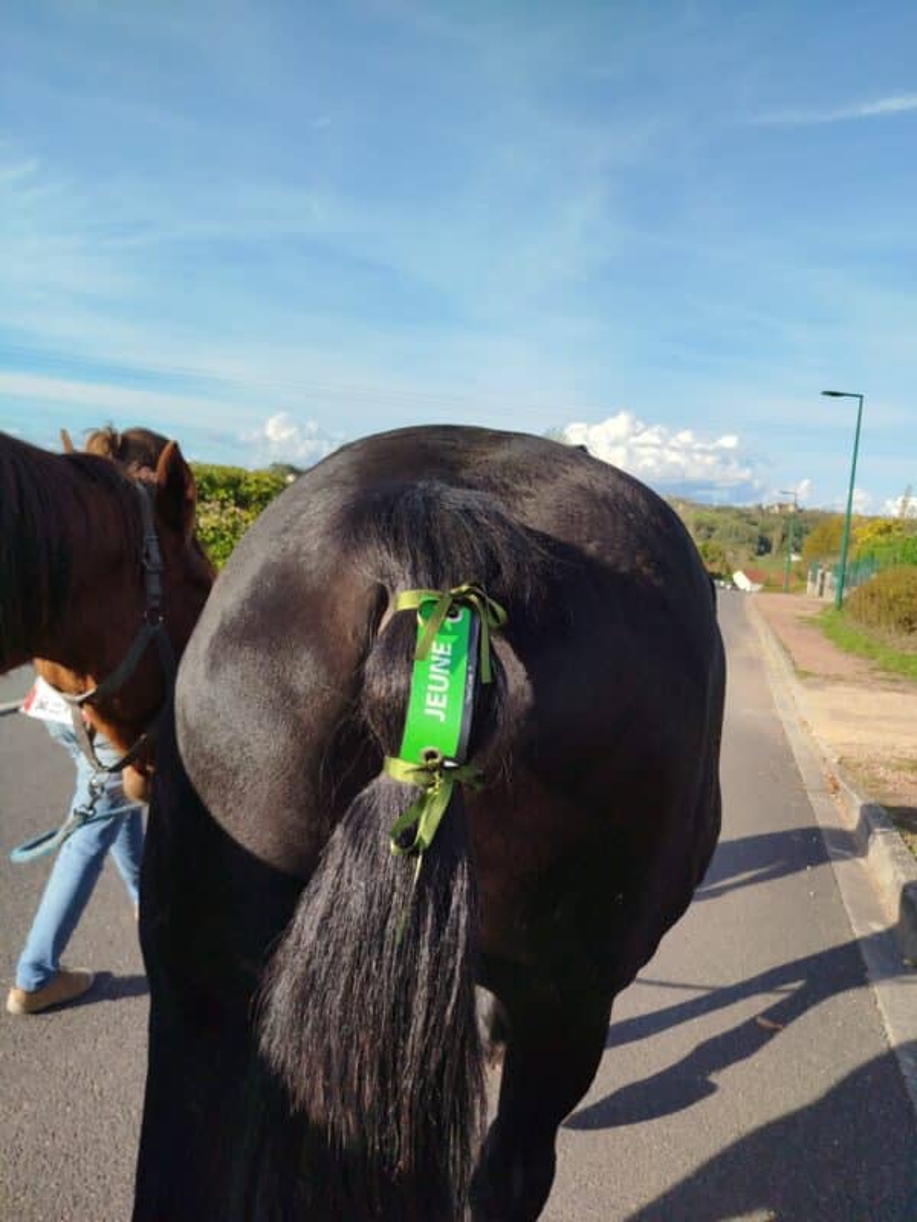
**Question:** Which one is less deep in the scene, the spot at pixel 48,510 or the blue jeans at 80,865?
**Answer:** The spot at pixel 48,510

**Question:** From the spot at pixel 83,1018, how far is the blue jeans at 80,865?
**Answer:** 48.3 centimeters

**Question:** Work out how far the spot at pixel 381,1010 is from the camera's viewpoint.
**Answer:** 168.5 centimeters

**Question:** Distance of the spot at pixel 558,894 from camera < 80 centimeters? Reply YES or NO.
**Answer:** NO

